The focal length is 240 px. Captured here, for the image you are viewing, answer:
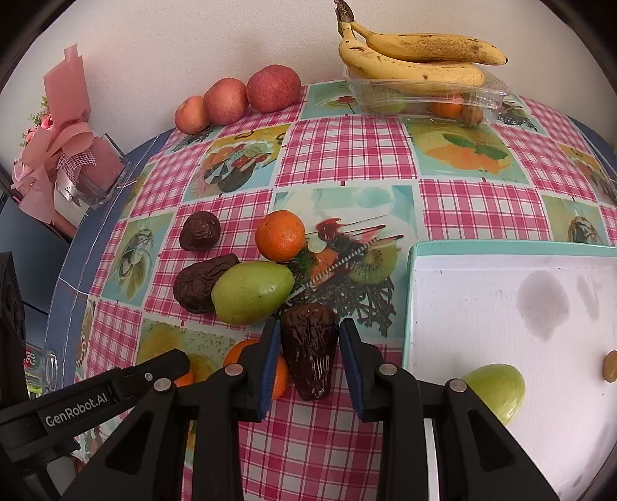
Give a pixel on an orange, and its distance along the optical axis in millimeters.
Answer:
(280, 235), 143 millimeters

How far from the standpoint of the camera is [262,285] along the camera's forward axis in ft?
0.418

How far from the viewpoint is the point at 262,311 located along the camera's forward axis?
12.9 centimetres

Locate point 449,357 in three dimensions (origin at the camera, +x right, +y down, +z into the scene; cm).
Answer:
(8.0, 5.2, 10.8)

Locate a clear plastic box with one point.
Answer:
(486,94)

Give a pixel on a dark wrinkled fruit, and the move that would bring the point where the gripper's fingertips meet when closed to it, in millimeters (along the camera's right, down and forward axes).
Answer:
(309, 347), offset (0, 3, -20)

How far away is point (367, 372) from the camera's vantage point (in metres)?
0.076

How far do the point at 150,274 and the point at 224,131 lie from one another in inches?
8.75

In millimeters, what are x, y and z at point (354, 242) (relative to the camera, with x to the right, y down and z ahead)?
(32, -15, 157)

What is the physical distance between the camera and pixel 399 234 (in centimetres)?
15.0

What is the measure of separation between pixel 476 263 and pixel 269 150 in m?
0.212

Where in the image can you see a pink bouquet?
(66, 135)

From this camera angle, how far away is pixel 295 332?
4.40 inches

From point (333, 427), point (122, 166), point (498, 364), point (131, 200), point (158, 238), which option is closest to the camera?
point (498, 364)

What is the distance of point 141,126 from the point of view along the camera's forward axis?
1.210 ft

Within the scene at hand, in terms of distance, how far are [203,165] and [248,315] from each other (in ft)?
0.691

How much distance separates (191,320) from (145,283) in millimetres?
84

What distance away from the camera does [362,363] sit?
0.080 m

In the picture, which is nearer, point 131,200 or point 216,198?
point 216,198

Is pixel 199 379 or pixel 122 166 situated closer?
pixel 199 379

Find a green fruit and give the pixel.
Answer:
(498, 389)

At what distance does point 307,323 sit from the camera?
0.113m
